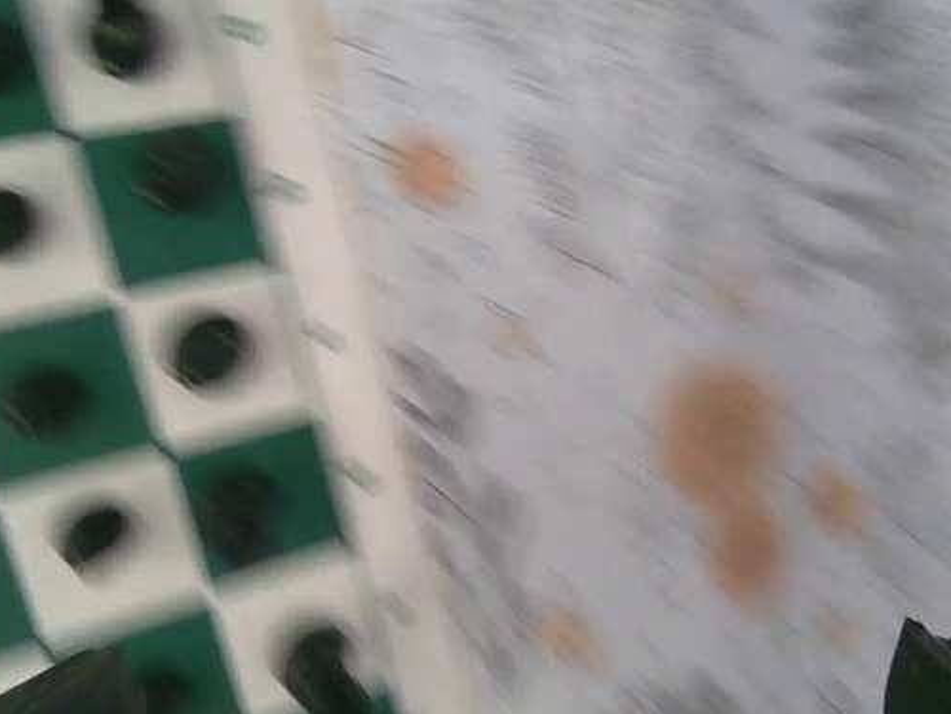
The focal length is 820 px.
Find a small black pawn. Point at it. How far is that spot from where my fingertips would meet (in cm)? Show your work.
Where the fingertips would meet: pixel (531, 692), depth ≈ 9.5 cm
Small black pawn: pixel (177, 164), depth ≈ 18.9 cm
Forward = object depth - fingertip depth = 18.9 - 9.5 = 9.4 cm
Right of the fingertips ≈ -8.0 cm
Down from the fingertips ≈ -8.9 cm
Distance = √(forward² + right² + down²) = √(9.4² + (-8.0)² + (-8.9)²) = 15.2 cm
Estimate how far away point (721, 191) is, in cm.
24.9
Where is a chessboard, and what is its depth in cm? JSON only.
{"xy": [56, 456], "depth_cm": 18.4}
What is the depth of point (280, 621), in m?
0.206
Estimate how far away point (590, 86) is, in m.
0.230
